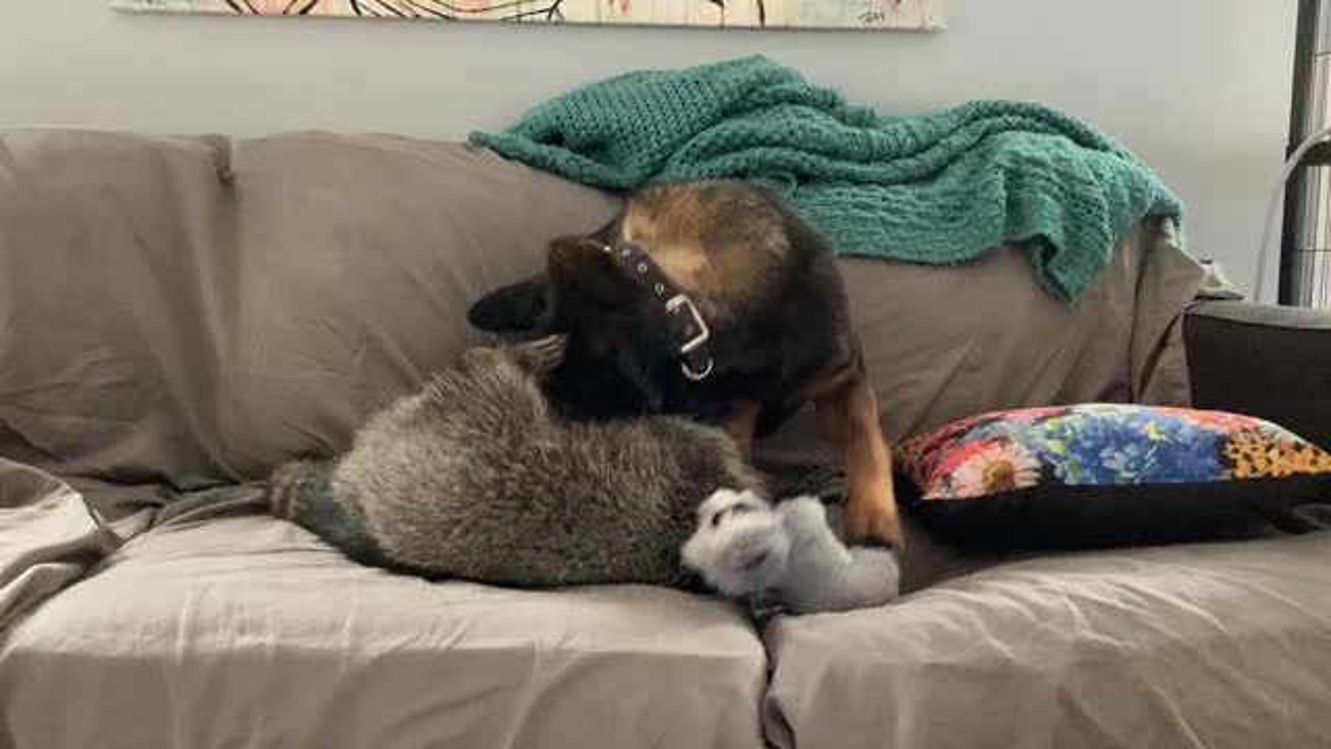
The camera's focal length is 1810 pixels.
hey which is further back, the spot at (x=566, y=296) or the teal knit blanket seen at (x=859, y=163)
When the spot at (x=566, y=296) and the teal knit blanket seen at (x=859, y=163) are compared by camera distance, the farther is the teal knit blanket seen at (x=859, y=163).
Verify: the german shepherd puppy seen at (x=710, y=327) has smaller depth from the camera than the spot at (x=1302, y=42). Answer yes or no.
yes
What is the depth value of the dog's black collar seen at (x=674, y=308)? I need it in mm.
The camera is separated from the dog's black collar seen at (x=674, y=308) by 1790 millimetres.
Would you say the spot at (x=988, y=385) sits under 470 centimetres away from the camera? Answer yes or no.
yes
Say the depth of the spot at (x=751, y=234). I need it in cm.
Looking through the camera, the spot at (x=751, y=234) is about 191.6 centimetres away.
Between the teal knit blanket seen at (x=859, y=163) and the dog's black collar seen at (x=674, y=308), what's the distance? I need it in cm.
The segment joining the teal knit blanket seen at (x=859, y=163) and the dog's black collar seen at (x=674, y=308) has a length of 53.1 centimetres.
